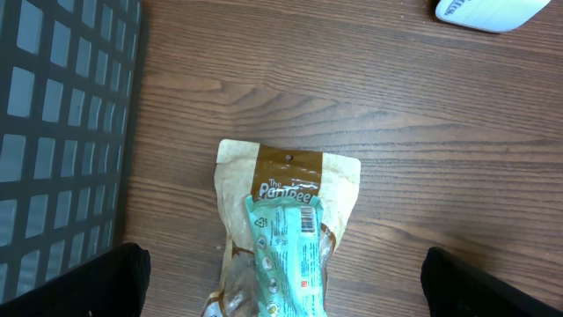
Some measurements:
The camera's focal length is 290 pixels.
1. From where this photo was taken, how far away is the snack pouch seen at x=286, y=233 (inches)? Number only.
10.4
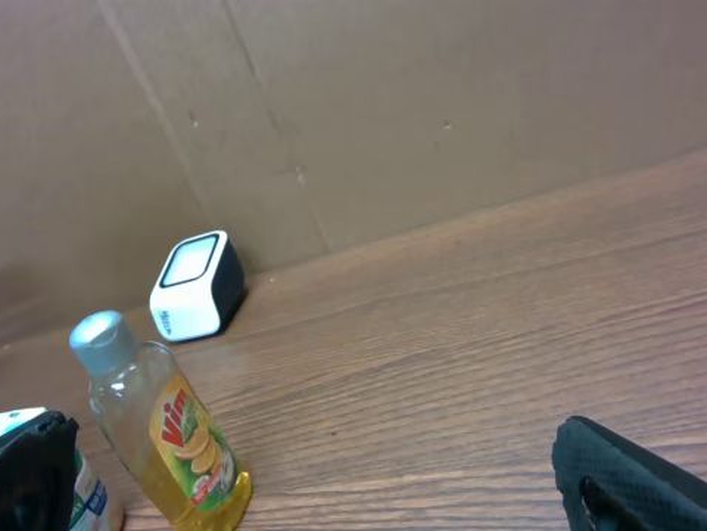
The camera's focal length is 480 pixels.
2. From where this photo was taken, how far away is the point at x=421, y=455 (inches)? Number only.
12.5
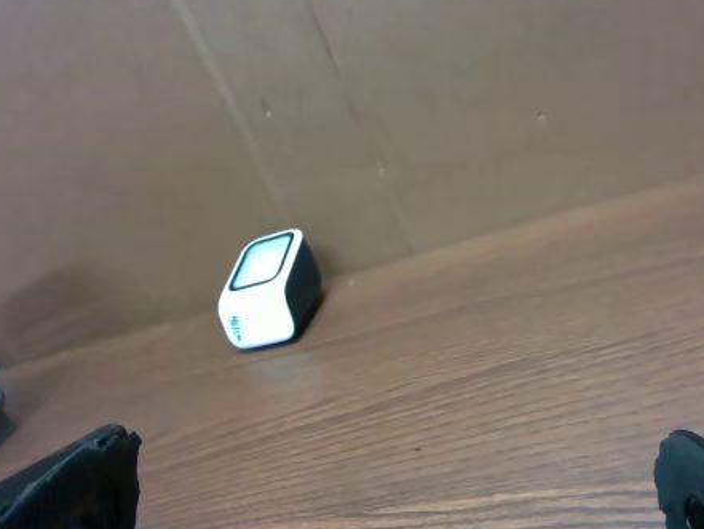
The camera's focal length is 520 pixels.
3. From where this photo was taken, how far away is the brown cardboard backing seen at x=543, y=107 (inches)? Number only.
21.2
